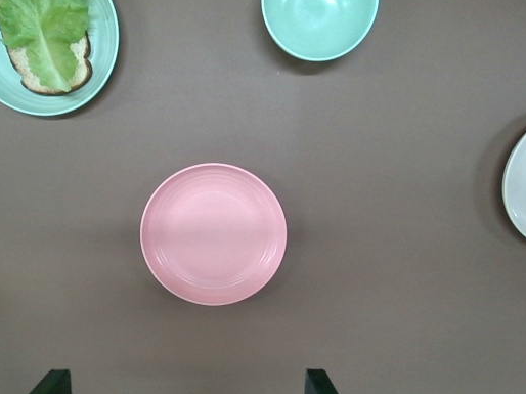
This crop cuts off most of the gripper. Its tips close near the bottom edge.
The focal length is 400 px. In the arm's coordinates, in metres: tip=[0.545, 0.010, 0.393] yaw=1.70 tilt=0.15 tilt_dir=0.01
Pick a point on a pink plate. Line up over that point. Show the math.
Pink plate: pixel (214, 221)
Spot straight below the gripper: (211, 206)
Error right in the image ≈ 0.004 m
Error up in the image ≈ -0.021 m
Image right, in the arm's axes = (cos(yaw), sin(yaw)) = (cos(1.70), sin(1.70)) = (-0.129, 0.992)
Image up, in the arm's axes = (-sin(yaw), cos(yaw)) = (-0.992, -0.129)
Move = error right × image right + error up × image up = 0.004 × (-0.129, 0.992) + (-0.021) × (-0.992, -0.129) = (0.020, 0.007) m
New position = tip + move = (0.545, 0.010) + (0.020, 0.007) = (0.565, 0.017) m
Length of the move = √(0.020² + 0.007²) = 0.021 m
Lined up to begin with (within 0.02 m)? 0.021 ≥ 0.02, so no
